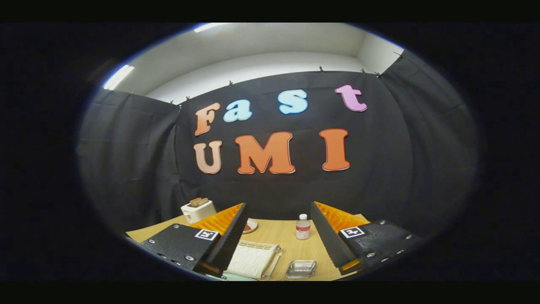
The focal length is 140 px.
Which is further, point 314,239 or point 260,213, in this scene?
point 260,213

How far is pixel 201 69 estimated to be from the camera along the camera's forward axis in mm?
1165

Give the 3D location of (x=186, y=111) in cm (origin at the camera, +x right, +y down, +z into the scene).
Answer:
(-80.1, -48.2, 102.0)

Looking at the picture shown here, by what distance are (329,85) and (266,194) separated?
0.883 metres

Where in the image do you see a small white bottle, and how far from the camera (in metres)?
(302,226), 0.484 metres

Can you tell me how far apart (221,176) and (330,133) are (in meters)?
0.774

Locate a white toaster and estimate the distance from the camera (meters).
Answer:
(197, 210), 0.616 meters

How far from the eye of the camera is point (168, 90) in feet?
4.157

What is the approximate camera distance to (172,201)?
929mm

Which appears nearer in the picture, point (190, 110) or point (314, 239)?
point (314, 239)

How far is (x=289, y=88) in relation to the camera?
78.2cm

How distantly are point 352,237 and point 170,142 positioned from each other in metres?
1.382

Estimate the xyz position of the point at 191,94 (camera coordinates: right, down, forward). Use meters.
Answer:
(-0.884, -0.773, 1.148)

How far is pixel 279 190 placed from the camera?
79.6 centimetres

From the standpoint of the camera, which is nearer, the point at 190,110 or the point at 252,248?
the point at 252,248

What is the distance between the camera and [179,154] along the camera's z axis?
101.0cm

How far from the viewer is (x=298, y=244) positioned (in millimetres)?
504

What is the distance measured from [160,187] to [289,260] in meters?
1.160

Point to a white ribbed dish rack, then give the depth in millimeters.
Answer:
[253,258], 397 millimeters

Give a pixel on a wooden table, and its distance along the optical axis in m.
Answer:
(278,236), 0.590 m

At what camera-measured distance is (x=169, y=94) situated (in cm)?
125.0

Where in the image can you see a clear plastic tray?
(301, 268)
